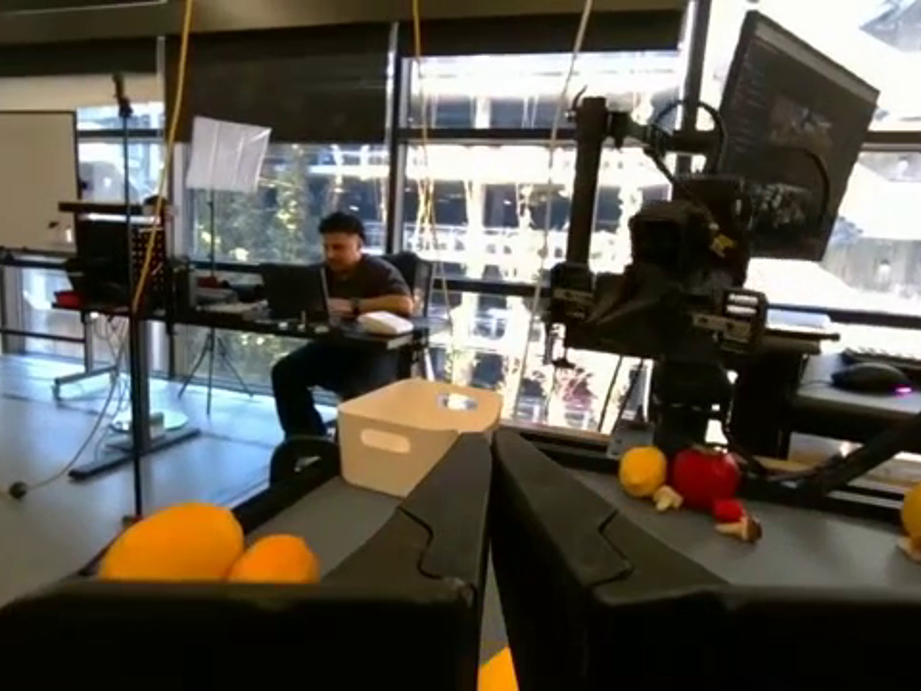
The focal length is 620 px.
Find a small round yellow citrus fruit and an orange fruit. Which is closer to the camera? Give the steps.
Small round yellow citrus fruit: at (643, 463), depth ≈ 67.2 cm
Orange fruit: at (183, 546), depth ≈ 40.1 cm
Depths: 40.1 < 67.2
Closer: orange fruit
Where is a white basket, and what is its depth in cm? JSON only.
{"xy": [400, 444], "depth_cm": 62.0}
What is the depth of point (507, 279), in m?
3.467
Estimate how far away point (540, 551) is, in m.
0.074
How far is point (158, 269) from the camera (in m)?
2.286
